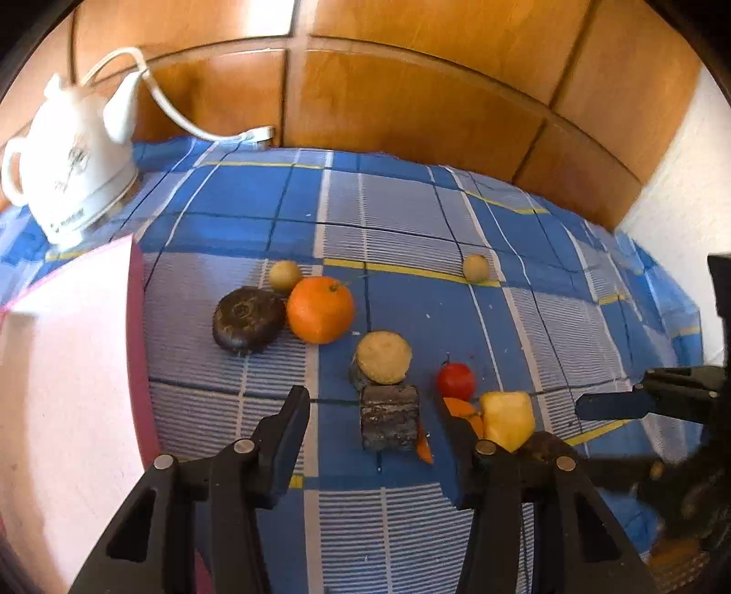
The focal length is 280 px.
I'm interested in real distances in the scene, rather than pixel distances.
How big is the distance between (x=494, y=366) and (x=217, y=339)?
0.625ft

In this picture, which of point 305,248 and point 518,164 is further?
point 518,164

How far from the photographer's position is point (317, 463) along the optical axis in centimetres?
13.5

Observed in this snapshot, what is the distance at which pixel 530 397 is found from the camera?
18.4 centimetres

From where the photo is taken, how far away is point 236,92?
256mm

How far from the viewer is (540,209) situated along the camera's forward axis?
34.5cm

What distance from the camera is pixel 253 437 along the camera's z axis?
0.081 m

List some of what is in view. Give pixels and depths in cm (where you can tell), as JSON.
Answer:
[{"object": "white kettle", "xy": [72, 160]}, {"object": "dark bark-like cylinder", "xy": [389, 416], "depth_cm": 13.3}, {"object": "cut pale fruit", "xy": [383, 357], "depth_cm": 15.5}, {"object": "small tan fruit", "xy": [476, 267], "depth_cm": 22.7}, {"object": "dark round fruit", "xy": [246, 320], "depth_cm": 14.8}, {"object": "red fruit", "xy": [455, 379], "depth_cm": 15.9}]

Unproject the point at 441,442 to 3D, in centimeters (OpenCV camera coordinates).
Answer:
(2.6, 4.2, 8.7)

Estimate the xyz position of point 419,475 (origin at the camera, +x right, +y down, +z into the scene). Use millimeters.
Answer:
(32, 90, 141)

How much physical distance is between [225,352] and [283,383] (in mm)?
43

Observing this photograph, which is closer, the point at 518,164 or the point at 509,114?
the point at 509,114

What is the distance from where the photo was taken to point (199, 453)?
0.399 ft

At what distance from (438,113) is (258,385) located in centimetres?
40.3

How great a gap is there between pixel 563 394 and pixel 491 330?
8.9cm

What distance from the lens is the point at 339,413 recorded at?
0.154 m

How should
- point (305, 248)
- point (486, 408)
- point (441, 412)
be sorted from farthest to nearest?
point (305, 248) > point (486, 408) > point (441, 412)

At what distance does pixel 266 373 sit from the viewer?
0.158 metres
